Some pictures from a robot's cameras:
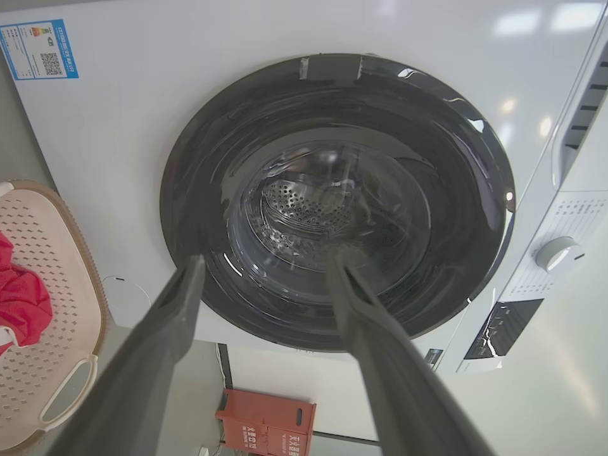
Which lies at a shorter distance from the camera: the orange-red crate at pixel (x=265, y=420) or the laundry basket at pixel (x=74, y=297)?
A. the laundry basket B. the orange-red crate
A.

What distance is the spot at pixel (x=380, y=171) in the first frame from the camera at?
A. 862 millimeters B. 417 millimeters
B.

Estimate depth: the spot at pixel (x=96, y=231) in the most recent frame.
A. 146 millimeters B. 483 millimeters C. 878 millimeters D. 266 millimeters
B.

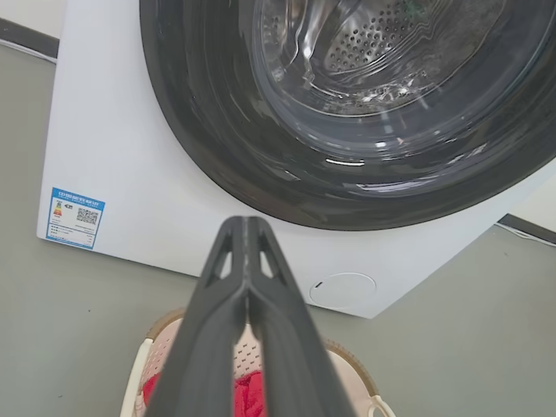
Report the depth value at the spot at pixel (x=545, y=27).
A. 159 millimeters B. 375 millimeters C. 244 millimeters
B.

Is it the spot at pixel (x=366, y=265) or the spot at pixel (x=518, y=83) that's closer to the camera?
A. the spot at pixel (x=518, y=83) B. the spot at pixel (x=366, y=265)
A.

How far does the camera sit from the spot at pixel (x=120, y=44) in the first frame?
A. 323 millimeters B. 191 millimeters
A.

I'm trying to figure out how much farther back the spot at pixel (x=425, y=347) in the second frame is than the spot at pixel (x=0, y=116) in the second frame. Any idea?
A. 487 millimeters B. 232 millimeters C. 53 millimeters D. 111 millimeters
D.

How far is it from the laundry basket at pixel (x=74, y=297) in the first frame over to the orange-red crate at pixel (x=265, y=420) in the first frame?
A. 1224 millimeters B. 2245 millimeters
A.

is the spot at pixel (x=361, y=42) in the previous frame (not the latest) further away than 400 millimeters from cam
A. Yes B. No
B.

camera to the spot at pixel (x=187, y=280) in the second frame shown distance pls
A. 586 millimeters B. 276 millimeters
A.

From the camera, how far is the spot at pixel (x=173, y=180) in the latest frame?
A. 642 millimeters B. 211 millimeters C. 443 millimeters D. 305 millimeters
C.

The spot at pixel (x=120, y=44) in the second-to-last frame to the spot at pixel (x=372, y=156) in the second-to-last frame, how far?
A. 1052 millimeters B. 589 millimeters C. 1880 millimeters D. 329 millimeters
D.

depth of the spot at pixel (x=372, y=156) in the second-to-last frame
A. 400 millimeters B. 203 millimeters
A.

